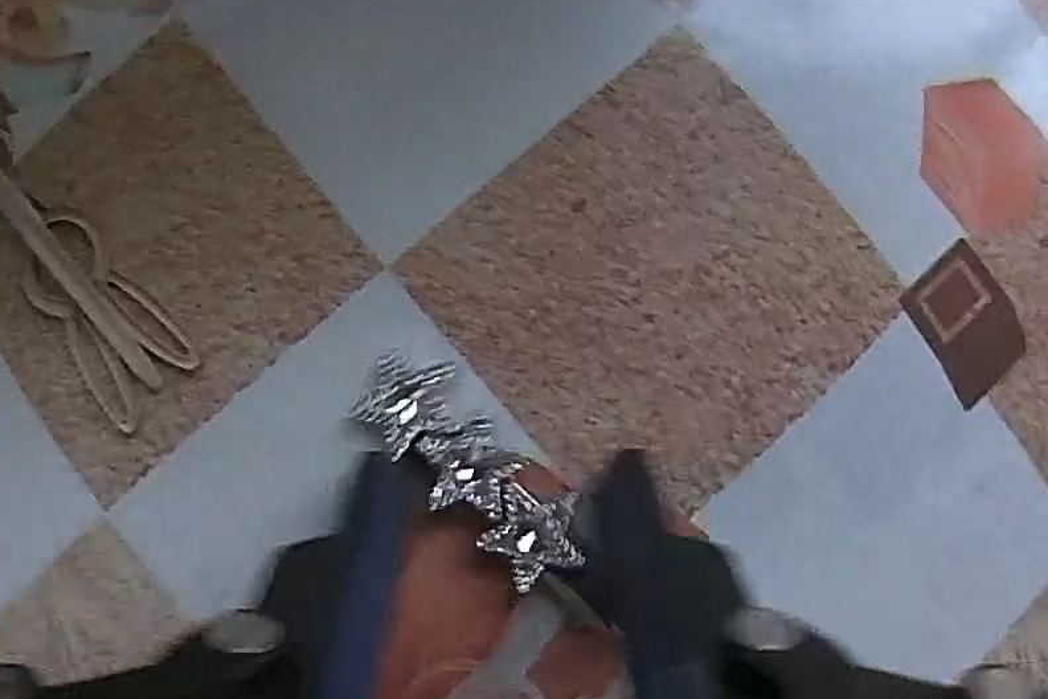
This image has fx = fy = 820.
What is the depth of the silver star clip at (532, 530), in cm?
13.1
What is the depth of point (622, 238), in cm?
13.3
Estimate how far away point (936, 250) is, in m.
0.132
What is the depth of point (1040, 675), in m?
0.121
